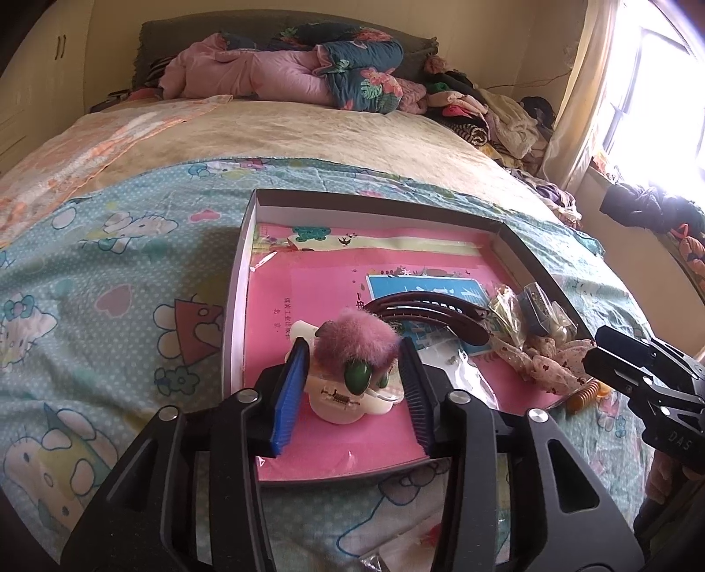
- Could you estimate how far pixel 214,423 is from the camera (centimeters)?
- 6.1cm, roughly.
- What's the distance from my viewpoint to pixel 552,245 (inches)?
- Its depth is about 16.0in.
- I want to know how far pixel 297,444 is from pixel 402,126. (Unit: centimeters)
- It comes to 101.8cm.
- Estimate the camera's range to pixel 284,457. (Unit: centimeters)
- About 11.5cm.
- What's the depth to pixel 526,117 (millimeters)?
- 1334mm.
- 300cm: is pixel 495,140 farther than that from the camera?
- No.
